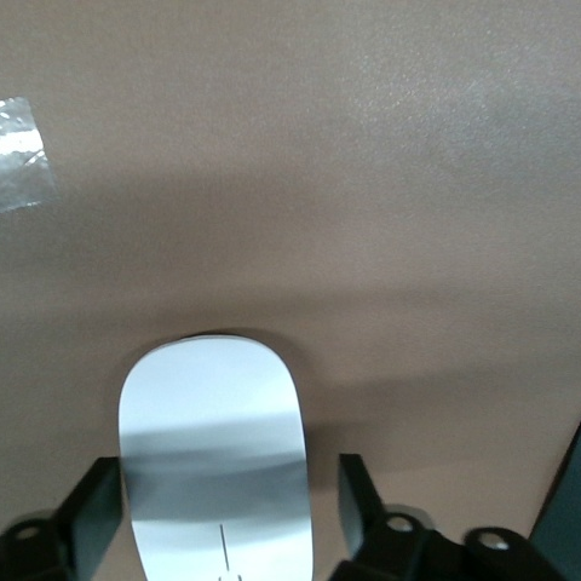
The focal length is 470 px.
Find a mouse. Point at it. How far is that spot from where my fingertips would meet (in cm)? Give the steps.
Where the fingertips would meet: pixel (230, 473), depth ≈ 16.4 cm
Mouse: pixel (212, 438), depth ≈ 14.7 cm
Ahead = object depth − fingertip depth = 14.7 − 16.4 = -1.7 cm
Right of the fingertips ≈ -0.5 cm
Down from the fingertips ≈ -1.7 cm
Straight-line distance = √(ahead² + right² + down²) = √((-1.7)² + (-0.5)² + (-1.7)²) = 2.5 cm
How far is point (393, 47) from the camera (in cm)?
13.4
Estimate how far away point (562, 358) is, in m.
0.166
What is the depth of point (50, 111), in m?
0.134
